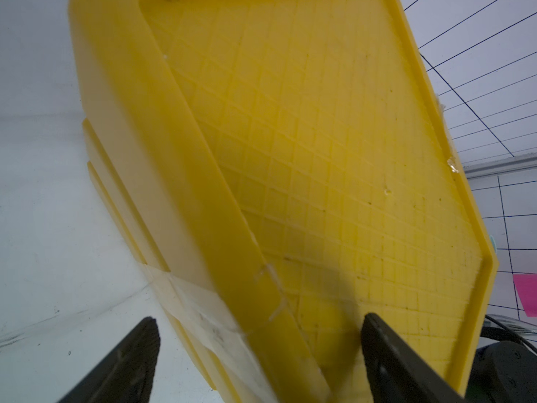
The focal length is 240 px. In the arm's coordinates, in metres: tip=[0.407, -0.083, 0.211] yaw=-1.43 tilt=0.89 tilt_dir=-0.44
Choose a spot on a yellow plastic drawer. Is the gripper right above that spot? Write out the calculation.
Yellow plastic drawer: at (279, 179)
Going straight down, the gripper lands at: (147, 277)
Offset right in the image: about -0.003 m
Offset up in the image: about 0.049 m
Image right, in the arm's axes = (cos(yaw), sin(yaw)) = (cos(-1.43), sin(-1.43)) = (0.140, -0.990)
Image up, in the arm's axes = (-sin(yaw), cos(yaw)) = (0.990, 0.140)
Move = offset right * image right + offset up * image up = -0.003 * (0.140, -0.990) + 0.049 * (0.990, 0.140) = (0.048, 0.010) m
Goal = tip + move = (0.407, -0.083) + (0.048, 0.010) = (0.455, -0.073) m
Distance to move = sqrt(0.048^2 + 0.010^2) = 0.049 m
Lined up (within 0.02 m)? 0.049 >= 0.02, so no
